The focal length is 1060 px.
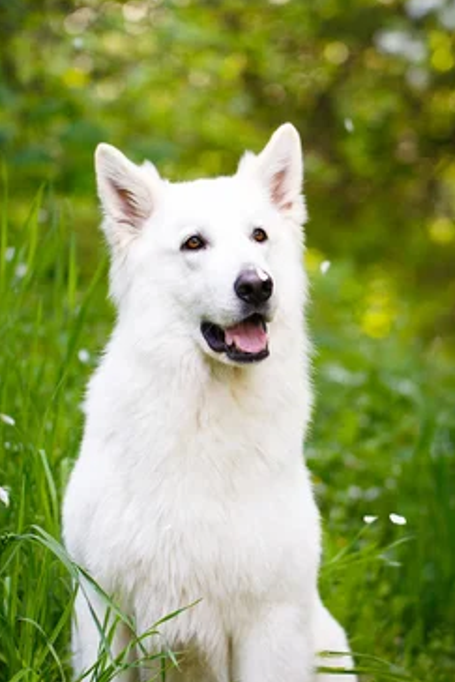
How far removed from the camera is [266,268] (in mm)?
2737

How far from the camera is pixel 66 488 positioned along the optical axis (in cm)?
319

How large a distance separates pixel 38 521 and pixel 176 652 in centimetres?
66

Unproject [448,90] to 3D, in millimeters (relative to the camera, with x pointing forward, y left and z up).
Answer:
(10535, -2199, 2489)

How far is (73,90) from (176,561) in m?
4.41

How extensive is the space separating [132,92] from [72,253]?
3907 millimetres

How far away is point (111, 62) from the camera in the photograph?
682cm

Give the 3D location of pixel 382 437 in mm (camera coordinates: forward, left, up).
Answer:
(5391, -786, -487)

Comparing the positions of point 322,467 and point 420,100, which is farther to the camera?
point 420,100

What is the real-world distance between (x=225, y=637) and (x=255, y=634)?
9 centimetres

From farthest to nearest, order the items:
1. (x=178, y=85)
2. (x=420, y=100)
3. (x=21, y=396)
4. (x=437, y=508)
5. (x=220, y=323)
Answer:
(x=420, y=100)
(x=178, y=85)
(x=437, y=508)
(x=21, y=396)
(x=220, y=323)

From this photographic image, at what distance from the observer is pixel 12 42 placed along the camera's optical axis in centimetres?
651

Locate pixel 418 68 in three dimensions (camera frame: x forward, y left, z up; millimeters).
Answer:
(9706, -1753, 2501)

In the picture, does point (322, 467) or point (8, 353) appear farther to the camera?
point (322, 467)

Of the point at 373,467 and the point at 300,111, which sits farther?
the point at 300,111

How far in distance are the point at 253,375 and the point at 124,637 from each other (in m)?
0.76

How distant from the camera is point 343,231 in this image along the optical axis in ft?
35.9

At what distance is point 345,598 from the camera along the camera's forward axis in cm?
371

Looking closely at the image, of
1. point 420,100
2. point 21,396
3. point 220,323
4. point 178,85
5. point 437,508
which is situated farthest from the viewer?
point 420,100

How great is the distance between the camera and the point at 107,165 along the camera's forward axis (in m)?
2.88

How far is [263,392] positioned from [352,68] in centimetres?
806

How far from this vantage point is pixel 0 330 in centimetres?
353

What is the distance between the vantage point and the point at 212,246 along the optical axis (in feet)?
9.13
